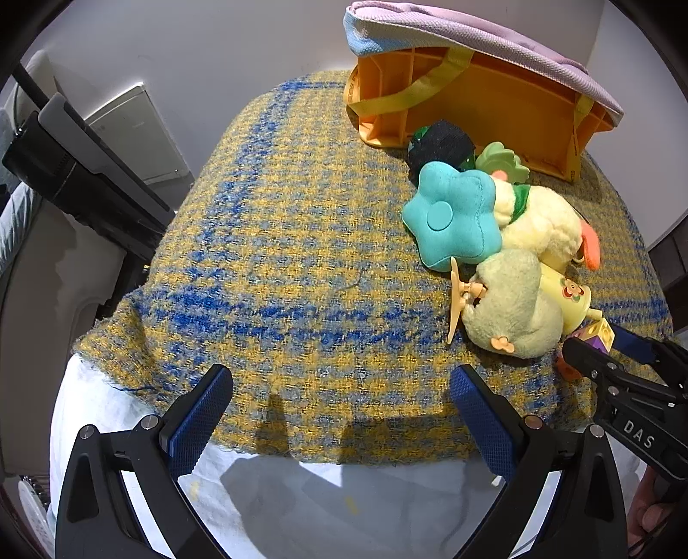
Of the teal flower cushion at pixel (452, 215) and the yellow-and-blue woven blanket at pixel (280, 258), which lies nearer to the camera? teal flower cushion
Point (232, 198) is how far from the camera (cm)? 21.0
What depth would a depth sensor at the camera report for point (524, 216) (cm)? 14.7
Give me the depth of point (547, 294). In cm, please. 13.5
Based on this photo, what's the distance between point (310, 464) and the teal flower cushion at pixel (452, 215) (cm)? 17.6
Any idea how far the yellow-and-blue woven blanket at pixel (280, 258) is from point (547, 294) (cm)? 18.8
